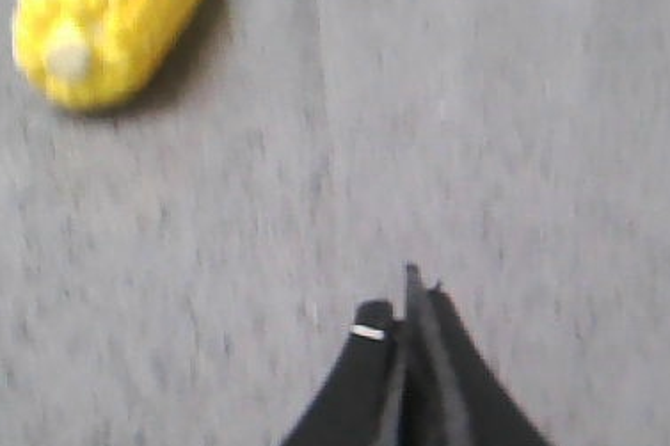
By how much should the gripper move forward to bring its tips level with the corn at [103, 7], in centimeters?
Counting only the direction the gripper points, the corn at [103, 7] is ahead of the jaw tips by 18.7 cm.

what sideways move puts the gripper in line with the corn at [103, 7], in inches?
Laterally, the corn at [103, 7] lies away from the gripper tips by 3.9 in left.

